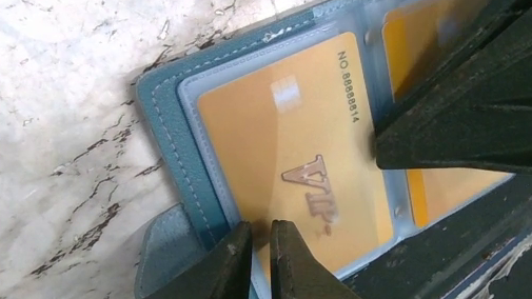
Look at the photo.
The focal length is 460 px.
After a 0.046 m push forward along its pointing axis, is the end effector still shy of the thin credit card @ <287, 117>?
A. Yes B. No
B
